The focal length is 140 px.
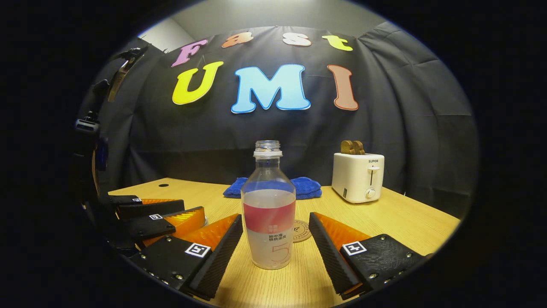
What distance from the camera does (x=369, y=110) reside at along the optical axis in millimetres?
545

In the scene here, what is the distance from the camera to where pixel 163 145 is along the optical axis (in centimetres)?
58.6

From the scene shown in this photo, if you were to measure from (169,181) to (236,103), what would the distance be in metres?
0.597

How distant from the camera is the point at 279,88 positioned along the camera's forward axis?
55.4 centimetres

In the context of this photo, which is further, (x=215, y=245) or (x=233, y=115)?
(x=233, y=115)

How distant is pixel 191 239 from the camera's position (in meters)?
0.078

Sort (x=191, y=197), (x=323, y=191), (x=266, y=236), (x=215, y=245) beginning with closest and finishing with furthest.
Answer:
(x=215, y=245)
(x=266, y=236)
(x=191, y=197)
(x=323, y=191)

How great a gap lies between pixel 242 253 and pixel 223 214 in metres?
0.168

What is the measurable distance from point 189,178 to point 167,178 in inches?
7.90

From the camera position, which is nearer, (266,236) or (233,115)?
(266,236)

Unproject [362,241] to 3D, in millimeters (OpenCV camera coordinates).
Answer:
(65, 70, 65)

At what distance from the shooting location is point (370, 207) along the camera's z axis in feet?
1.007

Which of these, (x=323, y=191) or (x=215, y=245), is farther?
(x=323, y=191)

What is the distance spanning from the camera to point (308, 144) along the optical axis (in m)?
0.574

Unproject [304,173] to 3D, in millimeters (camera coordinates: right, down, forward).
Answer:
(133, 80, 587)

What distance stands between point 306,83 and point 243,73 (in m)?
0.316

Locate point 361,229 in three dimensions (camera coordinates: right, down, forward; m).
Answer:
(0.192, 0.180, 0.212)

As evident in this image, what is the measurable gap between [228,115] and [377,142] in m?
0.751

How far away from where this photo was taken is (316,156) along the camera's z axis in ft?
1.894

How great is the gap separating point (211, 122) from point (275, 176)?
1.846ft

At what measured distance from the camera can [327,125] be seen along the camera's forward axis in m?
0.563

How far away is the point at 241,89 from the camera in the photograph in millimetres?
555

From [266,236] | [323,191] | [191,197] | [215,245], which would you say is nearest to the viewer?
[215,245]
